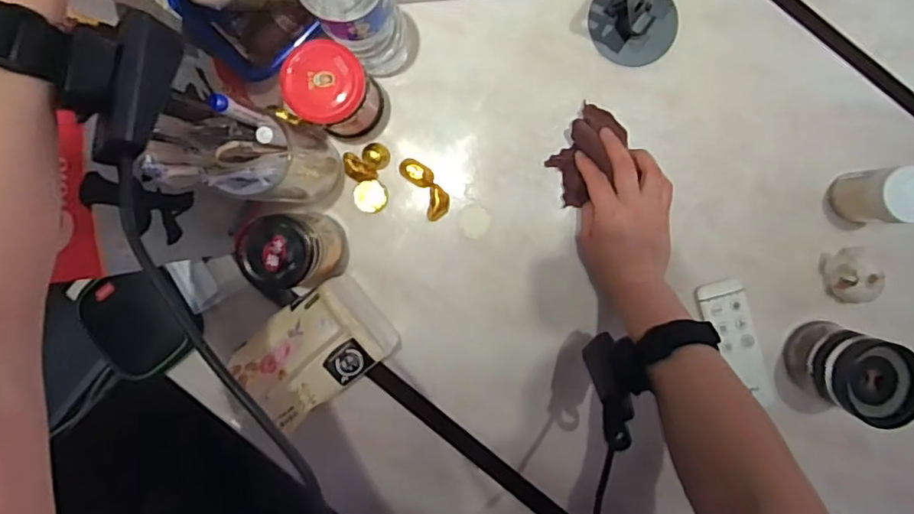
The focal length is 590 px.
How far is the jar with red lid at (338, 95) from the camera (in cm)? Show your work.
Edge pixels: (283, 63), (383, 114)
True size ≈ 9.9 cm
Size in the image = √((383 − 283)² + (114 − 63)²) = 112 px
Depth = focal length × true size ÷ size in the image = 590 × 9.9 ÷ 112 = 52.2 cm
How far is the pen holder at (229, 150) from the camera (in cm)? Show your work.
Edge pixels: (143, 151), (344, 177)
True size ≈ 16.0 cm
Size in the image = √((344 − 143)² + (177 − 151)²) = 203 px
Depth = focal length × true size ÷ size in the image = 590 × 16.0 ÷ 203 = 46.5 cm
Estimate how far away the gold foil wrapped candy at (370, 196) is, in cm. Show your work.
Edge pixels: (352, 196), (388, 196)
True size ≈ 3.5 cm
Size in the image = 388 − 352 = 36 px
Depth = focal length × true size ÷ size in the image = 590 × 3.5 ÷ 36 = 57.4 cm
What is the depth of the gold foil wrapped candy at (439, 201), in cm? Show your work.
Edge pixels: (438, 185), (434, 222)
True size ≈ 3.6 cm
Size in the image = √((438 − 434)² + (222 − 185)²) = 37 px
Depth = focal length × true size ÷ size in the image = 590 × 3.6 ÷ 37 = 57.4 cm
